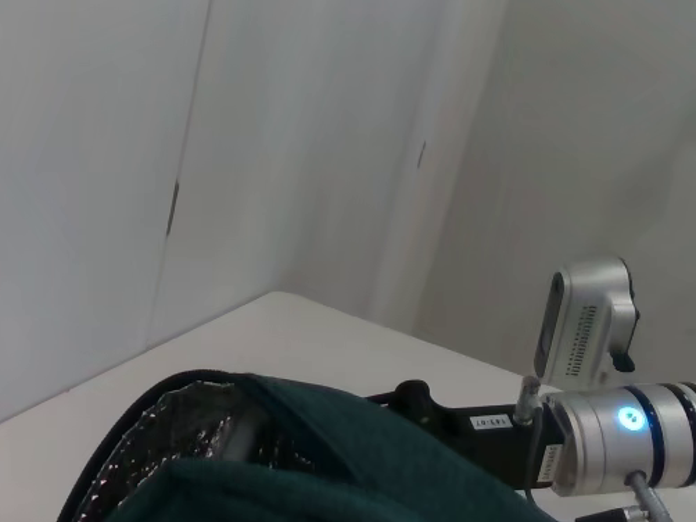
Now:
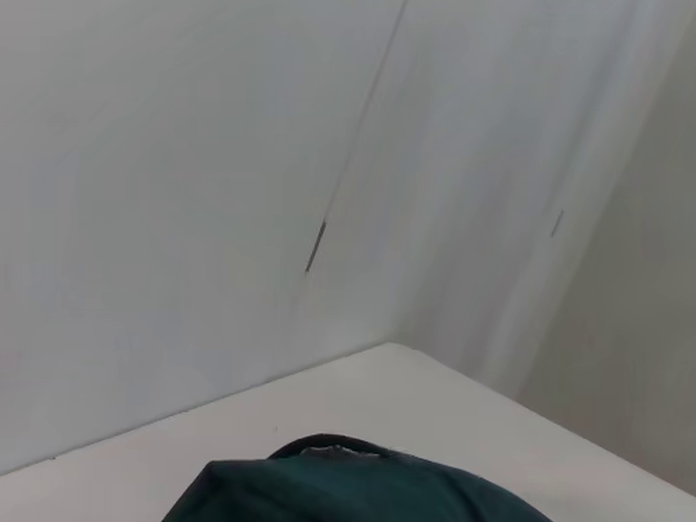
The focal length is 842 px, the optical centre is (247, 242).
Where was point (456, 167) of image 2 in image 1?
[307, 113]
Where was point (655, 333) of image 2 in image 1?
[530, 244]
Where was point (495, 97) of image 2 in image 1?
[333, 41]
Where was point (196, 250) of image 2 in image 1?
[41, 232]
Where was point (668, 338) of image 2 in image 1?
[542, 246]
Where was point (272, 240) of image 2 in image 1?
[124, 211]
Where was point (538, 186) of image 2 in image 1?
[396, 121]
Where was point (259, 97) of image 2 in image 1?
[79, 71]
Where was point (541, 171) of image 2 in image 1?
[395, 106]
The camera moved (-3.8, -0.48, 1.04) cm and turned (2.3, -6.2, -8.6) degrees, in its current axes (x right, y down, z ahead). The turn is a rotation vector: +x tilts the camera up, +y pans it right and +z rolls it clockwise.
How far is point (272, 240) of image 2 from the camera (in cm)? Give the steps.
Match in image 1: (124, 211)
Lens distortion: small
Corrected for the turn = (124, 211) rotated by (-2.3, 6.2, 8.6) degrees = (219, 234)
Disparity in x = 219 - 272 = -53 px
Pixels from centre = 219 - 247 = -28 px
Depth = (focal length * move right - pixels from centre * move ahead) / disparity = (842 * (-3.8) - (-28) * 1.04) / (-53) = (-3199.6 - (-29.12)) / (-53) = -3170.48 / (-53) = 59.8 cm
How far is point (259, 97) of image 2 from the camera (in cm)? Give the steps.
Match in image 1: (79, 71)
Lens distortion: small
Corrected for the turn = (79, 71) rotated by (-2.3, 6.2, 8.6) degrees = (197, 92)
Disparity in x = 197 - 259 = -62 px
Pixels from centre = 197 - 247 = -50 px
Depth = (focal length * move right - pixels from centre * move ahead) / disparity = (842 * (-3.8) - (-50) * 1.04) / (-62) = (-3199.6 - (-52)) / (-62) = -3147.6 / (-62) = 50.8 cm
